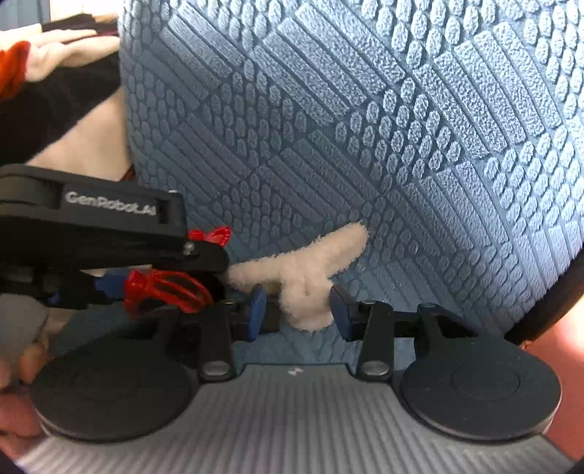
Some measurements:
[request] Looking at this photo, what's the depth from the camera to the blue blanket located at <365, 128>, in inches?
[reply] 5.5 in.
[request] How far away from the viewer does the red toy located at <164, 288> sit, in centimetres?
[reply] 14.0 cm.
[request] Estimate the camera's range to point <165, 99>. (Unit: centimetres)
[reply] 16.3 cm.
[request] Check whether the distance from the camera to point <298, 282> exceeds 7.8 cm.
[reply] Yep.
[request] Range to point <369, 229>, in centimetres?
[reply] 18.4 cm.
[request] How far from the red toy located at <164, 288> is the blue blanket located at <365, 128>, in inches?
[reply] 5.8 in.
